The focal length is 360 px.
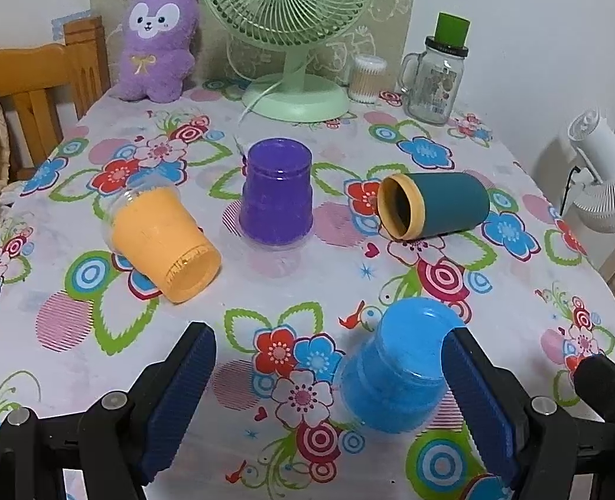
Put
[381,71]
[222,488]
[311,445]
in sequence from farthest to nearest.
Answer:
[381,71], [311,445], [222,488]

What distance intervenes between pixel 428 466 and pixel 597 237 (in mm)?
1211

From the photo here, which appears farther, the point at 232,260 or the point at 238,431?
the point at 232,260

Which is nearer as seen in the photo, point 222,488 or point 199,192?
point 222,488

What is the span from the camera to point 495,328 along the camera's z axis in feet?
0.929

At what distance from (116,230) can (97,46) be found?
0.477 metres

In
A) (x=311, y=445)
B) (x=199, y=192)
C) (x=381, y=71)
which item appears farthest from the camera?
(x=381, y=71)

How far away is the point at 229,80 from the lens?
61.1cm

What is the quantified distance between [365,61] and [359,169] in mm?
248

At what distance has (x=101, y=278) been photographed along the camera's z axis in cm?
28.1

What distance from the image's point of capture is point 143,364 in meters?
0.235

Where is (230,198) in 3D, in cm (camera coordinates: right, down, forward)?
(-8.1, -5.3, 37.1)

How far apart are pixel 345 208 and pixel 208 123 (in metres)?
0.254

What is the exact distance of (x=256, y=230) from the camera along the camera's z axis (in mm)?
316

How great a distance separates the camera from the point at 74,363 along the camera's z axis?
0.223 m

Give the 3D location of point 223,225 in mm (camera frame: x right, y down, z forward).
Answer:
(-81, -23, 342)

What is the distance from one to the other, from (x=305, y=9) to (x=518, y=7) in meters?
0.495

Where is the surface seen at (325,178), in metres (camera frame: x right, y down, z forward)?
(0.021, -0.082, 0.411)

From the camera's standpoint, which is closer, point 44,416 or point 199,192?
point 44,416

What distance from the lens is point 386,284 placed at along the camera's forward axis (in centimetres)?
31.0

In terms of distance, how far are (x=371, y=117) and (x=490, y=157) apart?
200 mm

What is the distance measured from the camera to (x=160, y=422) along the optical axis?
0.246ft

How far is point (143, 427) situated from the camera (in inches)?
2.76
